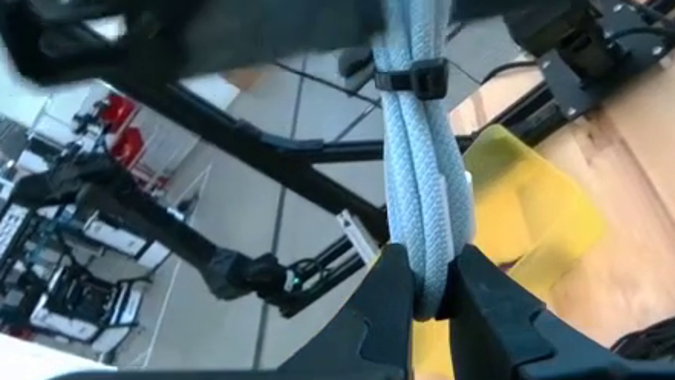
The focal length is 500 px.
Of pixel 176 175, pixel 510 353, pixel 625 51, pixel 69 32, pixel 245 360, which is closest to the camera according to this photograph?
pixel 510 353

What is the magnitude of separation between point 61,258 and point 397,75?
5.456 metres

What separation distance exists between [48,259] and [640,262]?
5297mm

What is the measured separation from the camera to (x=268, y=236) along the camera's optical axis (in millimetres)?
3355

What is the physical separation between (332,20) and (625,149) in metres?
0.509

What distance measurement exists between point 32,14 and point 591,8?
1.768 ft

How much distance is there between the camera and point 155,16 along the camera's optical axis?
12.2 centimetres

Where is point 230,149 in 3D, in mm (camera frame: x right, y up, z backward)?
(-129, 50, -620)

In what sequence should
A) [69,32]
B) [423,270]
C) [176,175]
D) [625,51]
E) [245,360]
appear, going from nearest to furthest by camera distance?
[423,270], [69,32], [625,51], [245,360], [176,175]

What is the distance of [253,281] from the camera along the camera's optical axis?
0.829 meters

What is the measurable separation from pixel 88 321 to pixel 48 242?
2.707 feet

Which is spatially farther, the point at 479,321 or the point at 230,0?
the point at 230,0

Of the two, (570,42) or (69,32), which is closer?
(69,32)

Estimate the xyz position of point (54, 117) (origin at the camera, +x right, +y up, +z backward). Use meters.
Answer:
(-2.803, 0.728, -5.162)

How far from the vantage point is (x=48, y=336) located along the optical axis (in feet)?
14.974

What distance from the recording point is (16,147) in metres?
5.046

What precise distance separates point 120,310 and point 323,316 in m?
3.231

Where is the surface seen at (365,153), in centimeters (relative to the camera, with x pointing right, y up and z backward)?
(3.7, 4.6, -62.8)

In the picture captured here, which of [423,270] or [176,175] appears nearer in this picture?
[423,270]

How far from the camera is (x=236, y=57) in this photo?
11.8 cm

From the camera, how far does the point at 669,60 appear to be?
50.7 centimetres

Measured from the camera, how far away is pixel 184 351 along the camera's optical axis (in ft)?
11.623

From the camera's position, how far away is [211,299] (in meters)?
3.608
